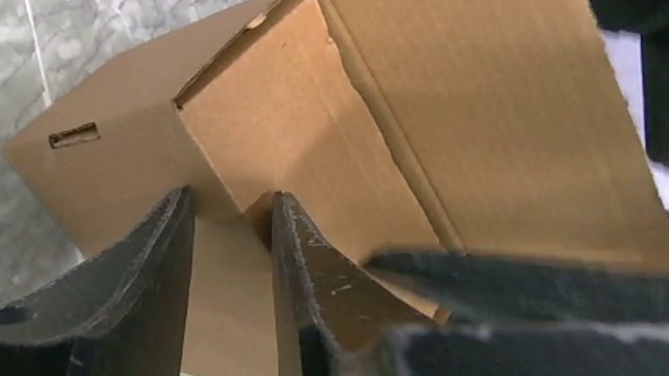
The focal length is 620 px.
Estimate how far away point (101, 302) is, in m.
0.08
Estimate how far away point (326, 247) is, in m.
0.10
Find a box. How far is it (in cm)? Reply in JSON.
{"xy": [435, 103], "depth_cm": 17.1}
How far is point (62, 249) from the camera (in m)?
0.22
